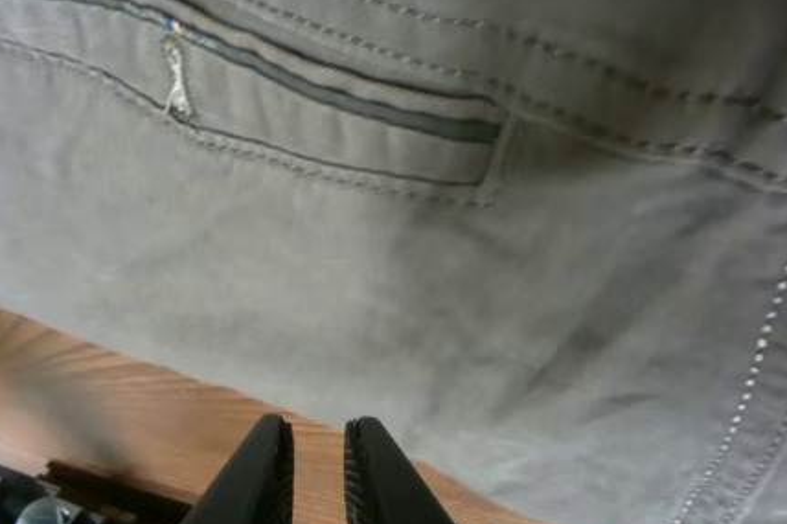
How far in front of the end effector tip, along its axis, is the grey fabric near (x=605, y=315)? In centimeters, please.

3.0cm.

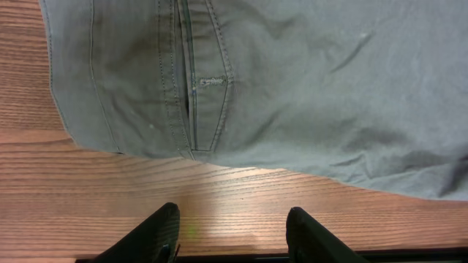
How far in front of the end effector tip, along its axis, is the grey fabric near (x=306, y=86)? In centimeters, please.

14.1cm.

